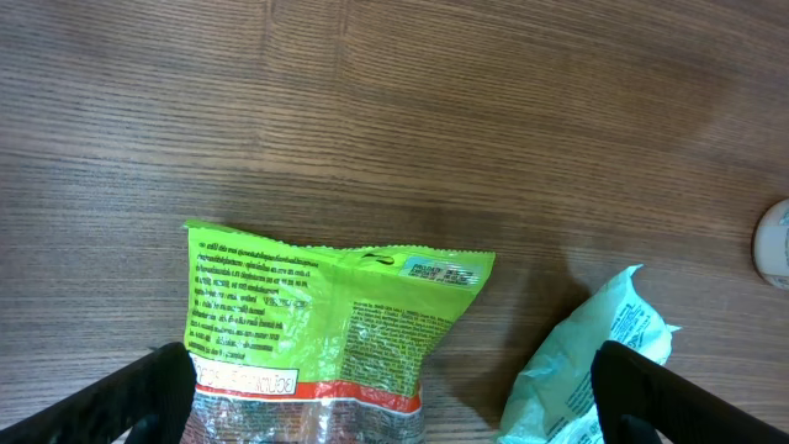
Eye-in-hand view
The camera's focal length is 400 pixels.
gripper has to go right for the green snack bag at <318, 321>? Answer yes or no.
no
Is the pale teal plastic packet at <551, 411> less than 20 centimeters from where the fingers end? Answer yes or no.
yes
Distance from the jaw tips to the green snack bag along the approach axis? Round it.
Around 7 centimeters forward.
